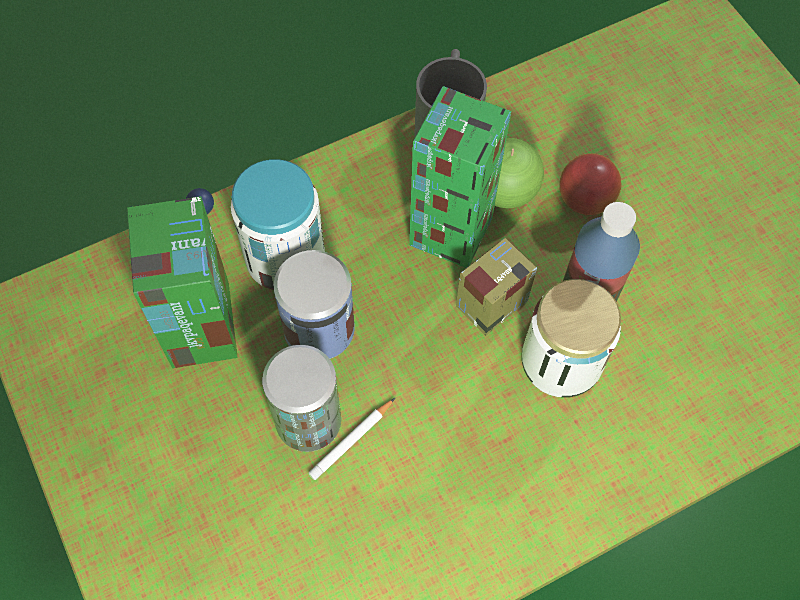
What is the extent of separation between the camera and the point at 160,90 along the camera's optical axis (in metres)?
2.327

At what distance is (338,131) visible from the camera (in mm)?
2281

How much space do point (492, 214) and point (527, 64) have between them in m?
0.223

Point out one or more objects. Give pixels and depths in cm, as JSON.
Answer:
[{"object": "pen", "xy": [349, 441], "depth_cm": 99.7}, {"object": "box", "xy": [456, 175], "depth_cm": 94.4}]

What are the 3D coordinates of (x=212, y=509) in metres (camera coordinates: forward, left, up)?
(0.976, 0.181, -0.203)

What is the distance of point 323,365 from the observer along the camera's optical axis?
2.989 feet

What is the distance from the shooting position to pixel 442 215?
3.340 feet

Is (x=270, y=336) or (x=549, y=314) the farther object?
(x=270, y=336)

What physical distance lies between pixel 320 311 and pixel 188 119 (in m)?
1.466

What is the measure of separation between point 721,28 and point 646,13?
0.304 feet

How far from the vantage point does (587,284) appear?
95.8 cm

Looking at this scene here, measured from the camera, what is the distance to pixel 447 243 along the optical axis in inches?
41.86

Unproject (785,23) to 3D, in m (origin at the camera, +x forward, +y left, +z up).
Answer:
(2.429, -0.927, 0.665)

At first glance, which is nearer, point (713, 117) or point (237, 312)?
point (237, 312)

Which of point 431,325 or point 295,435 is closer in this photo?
point 295,435

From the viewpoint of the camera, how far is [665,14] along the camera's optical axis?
1250 mm

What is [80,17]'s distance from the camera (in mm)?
2418

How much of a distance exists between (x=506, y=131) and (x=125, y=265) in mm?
436
